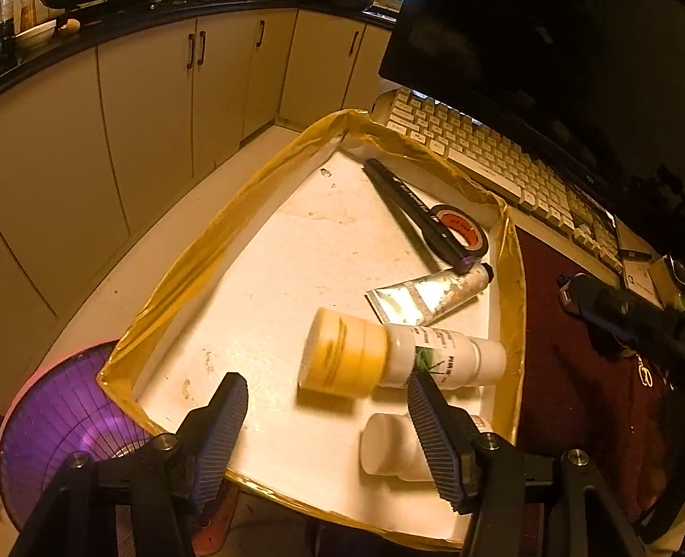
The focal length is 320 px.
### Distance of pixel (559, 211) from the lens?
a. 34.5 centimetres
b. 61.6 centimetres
a

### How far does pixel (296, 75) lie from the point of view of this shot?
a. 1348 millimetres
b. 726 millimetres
a

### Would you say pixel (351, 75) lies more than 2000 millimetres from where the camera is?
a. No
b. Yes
a

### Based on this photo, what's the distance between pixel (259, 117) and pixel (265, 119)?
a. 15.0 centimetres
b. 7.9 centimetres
b

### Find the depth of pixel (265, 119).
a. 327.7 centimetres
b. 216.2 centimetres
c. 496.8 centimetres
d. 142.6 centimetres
d

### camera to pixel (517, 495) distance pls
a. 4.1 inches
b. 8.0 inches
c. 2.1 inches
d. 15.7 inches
c

